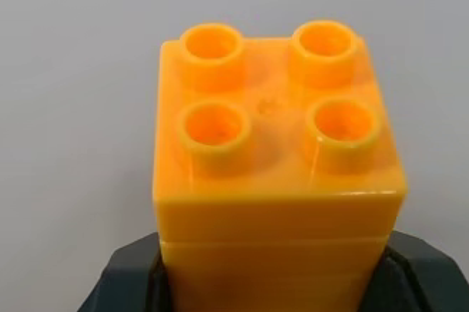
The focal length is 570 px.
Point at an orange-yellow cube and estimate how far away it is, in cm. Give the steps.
Location: (277, 181)
Opposite edges: (152, 180), (403, 174)
Span in pixels = √((403 − 152)² + (180 − 174)²) = 251 px
Actual span ≈ 3.2 cm
Distance from the camera = focal length × actual span ÷ span in pixels = 570 × 3.2 ÷ 251 = 7.3 cm
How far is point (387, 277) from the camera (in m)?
0.079
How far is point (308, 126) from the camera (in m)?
0.071
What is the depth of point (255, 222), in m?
0.074
